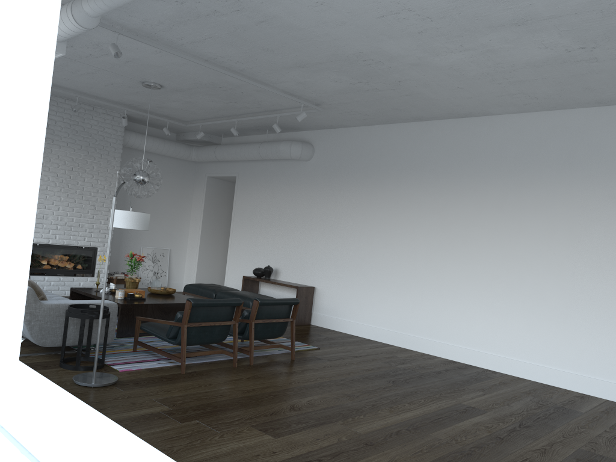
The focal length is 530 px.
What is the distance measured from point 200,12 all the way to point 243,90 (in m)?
2.39

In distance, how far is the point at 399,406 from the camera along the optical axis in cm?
467

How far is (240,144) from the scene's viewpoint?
9712mm

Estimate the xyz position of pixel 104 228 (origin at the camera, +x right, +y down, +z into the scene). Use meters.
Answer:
(-3.53, -0.04, 9.27)

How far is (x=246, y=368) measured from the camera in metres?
5.40

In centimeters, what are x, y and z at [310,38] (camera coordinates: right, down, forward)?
(3, -179, 495)

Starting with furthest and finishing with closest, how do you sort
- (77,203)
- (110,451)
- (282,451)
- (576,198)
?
(77,203), (576,198), (282,451), (110,451)

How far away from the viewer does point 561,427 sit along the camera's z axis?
456 centimetres

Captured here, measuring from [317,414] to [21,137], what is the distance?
2889 millimetres

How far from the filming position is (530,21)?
4.12 metres

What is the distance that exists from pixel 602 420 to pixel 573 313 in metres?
1.44

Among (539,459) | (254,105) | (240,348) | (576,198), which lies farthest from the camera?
(254,105)

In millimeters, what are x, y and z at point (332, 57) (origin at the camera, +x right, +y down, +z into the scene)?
(247, -1757, 5400)

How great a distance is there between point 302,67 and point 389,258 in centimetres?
321

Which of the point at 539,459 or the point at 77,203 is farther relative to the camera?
the point at 77,203

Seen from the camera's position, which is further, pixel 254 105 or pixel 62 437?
pixel 254 105

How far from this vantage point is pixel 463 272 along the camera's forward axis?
7.00 m

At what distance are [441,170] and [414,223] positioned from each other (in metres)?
0.82

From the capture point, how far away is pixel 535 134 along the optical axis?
6.52 metres

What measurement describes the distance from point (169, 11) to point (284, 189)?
4926 millimetres

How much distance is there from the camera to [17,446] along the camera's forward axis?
5.66ft

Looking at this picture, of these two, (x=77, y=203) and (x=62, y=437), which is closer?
(x=62, y=437)

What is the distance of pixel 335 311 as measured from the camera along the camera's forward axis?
8.39 metres
